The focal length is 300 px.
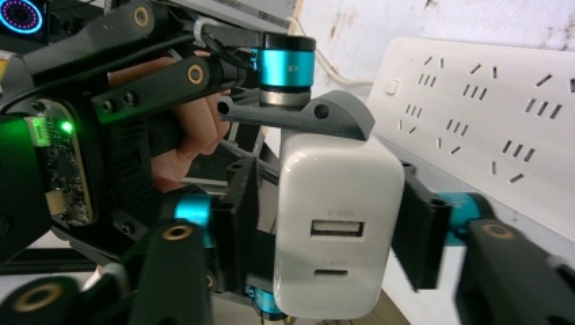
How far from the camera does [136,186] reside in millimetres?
101

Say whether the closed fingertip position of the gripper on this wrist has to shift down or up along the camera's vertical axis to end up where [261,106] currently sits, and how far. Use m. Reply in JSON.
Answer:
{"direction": "up", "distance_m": 0.019}

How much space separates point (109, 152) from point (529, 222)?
227mm

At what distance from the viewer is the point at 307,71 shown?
0.063 meters

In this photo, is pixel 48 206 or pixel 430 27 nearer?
pixel 48 206

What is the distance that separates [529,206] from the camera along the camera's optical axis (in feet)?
0.515

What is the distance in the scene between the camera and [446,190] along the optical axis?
0.231 metres

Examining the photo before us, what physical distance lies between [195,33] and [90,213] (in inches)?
2.61

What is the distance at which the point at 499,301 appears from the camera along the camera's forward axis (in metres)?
0.058

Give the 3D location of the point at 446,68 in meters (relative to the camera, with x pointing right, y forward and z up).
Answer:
(0.116, 0.213, 0.068)

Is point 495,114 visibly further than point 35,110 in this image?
Yes

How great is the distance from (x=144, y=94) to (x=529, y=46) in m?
0.236

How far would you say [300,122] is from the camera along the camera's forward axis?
0.200ft

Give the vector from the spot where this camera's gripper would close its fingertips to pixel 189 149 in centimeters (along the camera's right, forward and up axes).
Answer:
(-5.9, 3.8, 1.3)

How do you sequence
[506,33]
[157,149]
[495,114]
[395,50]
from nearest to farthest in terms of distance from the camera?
[157,149], [495,114], [506,33], [395,50]

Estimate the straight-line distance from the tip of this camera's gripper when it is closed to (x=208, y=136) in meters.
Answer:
0.060

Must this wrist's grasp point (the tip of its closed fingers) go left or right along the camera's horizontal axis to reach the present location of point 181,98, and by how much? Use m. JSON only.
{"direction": "left", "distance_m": 0.035}

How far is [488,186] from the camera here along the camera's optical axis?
0.178 metres

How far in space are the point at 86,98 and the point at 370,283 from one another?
3.61 inches

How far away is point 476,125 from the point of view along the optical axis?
18.9 centimetres

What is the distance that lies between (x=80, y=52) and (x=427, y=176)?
0.812 feet

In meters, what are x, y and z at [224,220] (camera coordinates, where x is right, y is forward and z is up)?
(-0.018, 0.084, -0.016)

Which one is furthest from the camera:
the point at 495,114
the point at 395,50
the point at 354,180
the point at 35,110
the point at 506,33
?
the point at 395,50

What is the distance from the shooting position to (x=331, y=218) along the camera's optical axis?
0.177 ft

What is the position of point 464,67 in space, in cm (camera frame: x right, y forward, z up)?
(12.1, 20.0, 6.5)

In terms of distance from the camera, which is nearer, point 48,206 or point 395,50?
point 48,206
